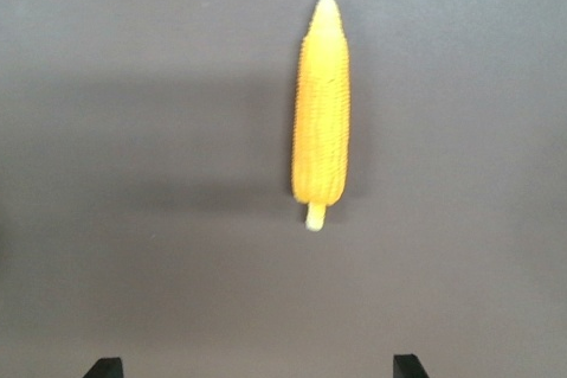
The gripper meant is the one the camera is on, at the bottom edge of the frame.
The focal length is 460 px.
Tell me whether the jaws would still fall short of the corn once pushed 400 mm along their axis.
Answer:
No.
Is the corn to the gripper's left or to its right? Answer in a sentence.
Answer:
The corn lies to the gripper's right.
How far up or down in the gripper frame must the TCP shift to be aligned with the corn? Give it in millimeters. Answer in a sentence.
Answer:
In the gripper's own frame, the corn's up/down displacement from the approach line is 115 mm up.
